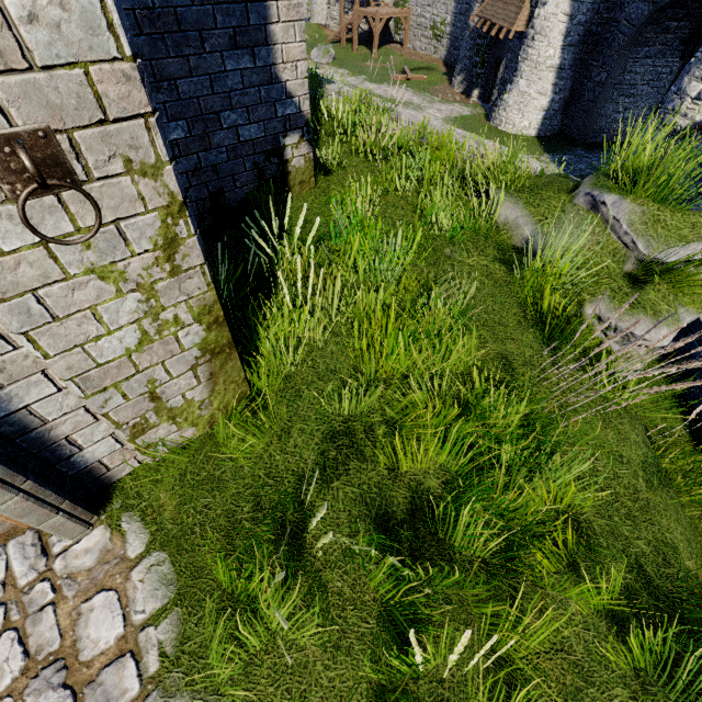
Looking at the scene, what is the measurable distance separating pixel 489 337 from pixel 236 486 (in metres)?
2.93

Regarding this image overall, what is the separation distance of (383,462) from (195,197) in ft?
13.9

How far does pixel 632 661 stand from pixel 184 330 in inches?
137

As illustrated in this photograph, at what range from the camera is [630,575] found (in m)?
2.47

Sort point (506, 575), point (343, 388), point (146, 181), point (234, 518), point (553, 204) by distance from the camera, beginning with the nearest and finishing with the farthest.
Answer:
point (146, 181), point (506, 575), point (234, 518), point (343, 388), point (553, 204)

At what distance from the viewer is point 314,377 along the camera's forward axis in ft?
11.3

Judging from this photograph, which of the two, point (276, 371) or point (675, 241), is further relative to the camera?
point (675, 241)

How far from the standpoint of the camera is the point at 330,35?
3872 cm

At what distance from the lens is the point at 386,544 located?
2.28 metres

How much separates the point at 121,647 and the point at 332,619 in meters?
1.28

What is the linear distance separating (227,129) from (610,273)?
200 inches

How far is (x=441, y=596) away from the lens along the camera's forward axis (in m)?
2.35

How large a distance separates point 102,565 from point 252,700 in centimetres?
131

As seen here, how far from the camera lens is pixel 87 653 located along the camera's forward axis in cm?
210

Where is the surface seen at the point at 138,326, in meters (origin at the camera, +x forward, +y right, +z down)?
(2.01, -1.22, -0.14)

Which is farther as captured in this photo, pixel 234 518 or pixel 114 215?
pixel 234 518

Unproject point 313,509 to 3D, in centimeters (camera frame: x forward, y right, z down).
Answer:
(266, -29, 120)

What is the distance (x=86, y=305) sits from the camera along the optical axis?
5.79ft

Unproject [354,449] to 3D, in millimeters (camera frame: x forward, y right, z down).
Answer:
(2975, 33, 832)

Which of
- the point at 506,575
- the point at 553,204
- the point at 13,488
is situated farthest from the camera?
the point at 553,204

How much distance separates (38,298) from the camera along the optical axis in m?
1.62

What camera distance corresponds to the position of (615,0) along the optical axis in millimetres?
18047

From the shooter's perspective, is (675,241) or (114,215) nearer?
(114,215)
